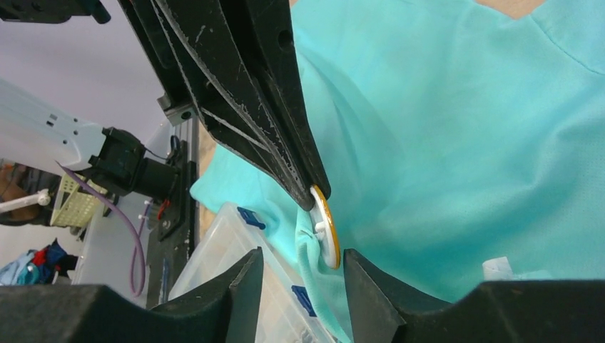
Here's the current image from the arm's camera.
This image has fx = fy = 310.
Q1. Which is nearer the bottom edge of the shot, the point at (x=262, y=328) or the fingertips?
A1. the point at (x=262, y=328)

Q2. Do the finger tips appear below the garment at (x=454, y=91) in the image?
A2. yes

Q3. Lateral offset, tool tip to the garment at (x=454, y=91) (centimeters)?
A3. 11.6 cm right

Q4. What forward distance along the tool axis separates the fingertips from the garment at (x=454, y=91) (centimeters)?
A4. 13.2 cm

